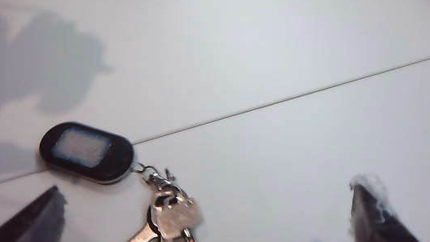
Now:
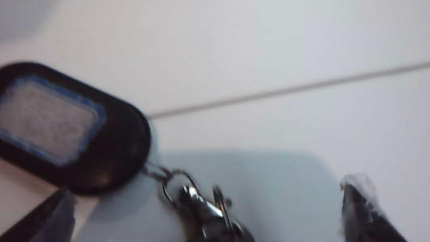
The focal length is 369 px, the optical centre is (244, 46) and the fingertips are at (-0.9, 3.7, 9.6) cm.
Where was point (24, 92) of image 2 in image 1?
[69, 136]
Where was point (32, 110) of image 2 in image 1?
[75, 143]
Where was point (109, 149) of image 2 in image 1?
[113, 157]
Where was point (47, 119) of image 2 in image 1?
[82, 147]
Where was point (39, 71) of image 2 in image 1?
[75, 125]
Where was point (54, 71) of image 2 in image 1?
[82, 125]
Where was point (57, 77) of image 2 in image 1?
[84, 127]
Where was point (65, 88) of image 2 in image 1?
[89, 132]
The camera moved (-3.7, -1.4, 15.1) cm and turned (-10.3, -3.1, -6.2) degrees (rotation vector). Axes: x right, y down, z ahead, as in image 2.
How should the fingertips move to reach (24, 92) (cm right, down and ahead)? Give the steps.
Same point in image 1: (69, 136)
Lens distortion: small
With the camera's turn undone = (69, 136) rotated by (10.3, 3.1, 6.2) degrees = (92, 49)
Parallax in x = 92 − 24 = 68 px
Pixels from centre = 92 − 244 = -152 px
Depth = (focal length × move right − pixels from centre × move ahead) ÷ parallax = (369 × (-3.7) − (-152) × 15.1) ÷ 68 = (-1365.3 − (-2295.2)) ÷ 68 = 929.9 ÷ 68 = 13.7 cm
Right of the camera = (x − centre x) × depth ÷ focal length = (24 − 244) × 13.7 ÷ 369 = -8.2 cm
Down from the camera = (y − centre y) × depth ÷ focal length = (92 − 46) × 13.7 ÷ 369 = 1.7 cm
Offset = (right, down, depth) − fingertips = (-8.2, 1.7, 13.7) − (-0.9, 3.7, 9.6) = (-7.3, -2.0, 4.1) cm
Between the fingers? no
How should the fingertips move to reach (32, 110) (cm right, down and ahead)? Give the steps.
Same point in image 1: (75, 143)
Lens distortion: small
With the camera's turn undone = (75, 143) rotated by (10.3, 3.1, 6.2) degrees = (97, 57)
Parallax in x = 97 − 32 = 65 px
Pixels from centre = 97 − 244 = -147 px
Depth = (focal length × move right − pixels from centre × move ahead) ÷ parallax = (369 × (-3.7) − (-147) × 15.1) ÷ 65 = (-1365.3 − (-2219.7)) ÷ 65 = 854.4 ÷ 65 = 13.1 cm
Right of the camera = (x − centre x) × depth ÷ focal length = (32 − 244) × 13.1 ÷ 369 = -7.5 cm
Down from the camera = (y − centre y) × depth ÷ focal length = (110 − 46) × 13.1 ÷ 369 = 2.3 cm
Offset = (right, down, depth) − fingertips = (-7.5, 2.3, 13.1) − (-0.9, 3.7, 9.6) = (-6.6, -1.4, 3.5) cm
Between the fingers? no
